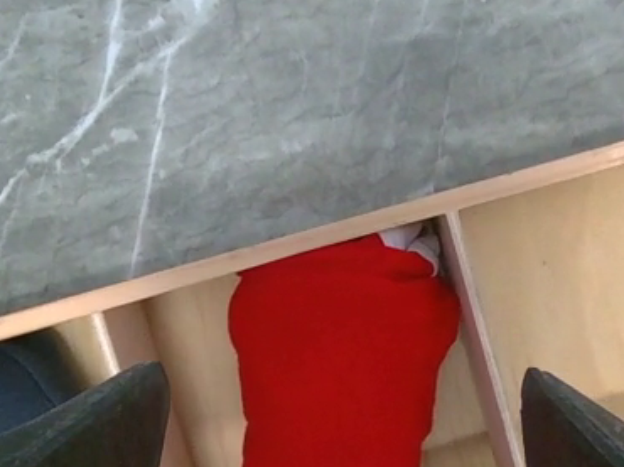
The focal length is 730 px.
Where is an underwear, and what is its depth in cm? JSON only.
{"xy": [334, 412], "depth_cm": 22.0}
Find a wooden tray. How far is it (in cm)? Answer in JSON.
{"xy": [604, 277], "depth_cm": 26.6}
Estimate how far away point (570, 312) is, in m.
0.266
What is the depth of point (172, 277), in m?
0.213
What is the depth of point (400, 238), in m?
0.222
